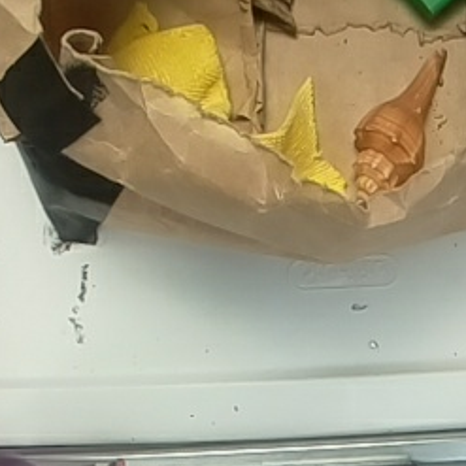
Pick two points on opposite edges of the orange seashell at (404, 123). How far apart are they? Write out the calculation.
Real size ≈ 2.6 cm
Edges: (367, 115), (426, 128)
Size in pixels = √((426 - 367)² + (128 - 115)²) = 60 px
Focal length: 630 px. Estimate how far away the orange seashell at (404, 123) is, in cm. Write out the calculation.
Depth = focal length · real size / size in pixels = 630 · 2.6 / 60 = 27.3 cm
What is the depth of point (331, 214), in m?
0.159
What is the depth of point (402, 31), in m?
0.296
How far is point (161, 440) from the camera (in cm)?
28.2
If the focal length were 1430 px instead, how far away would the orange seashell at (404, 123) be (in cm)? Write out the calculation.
Depth = focal length · real size / size in pixels = 1430 · 2.6 / 60 = 62.0 cm
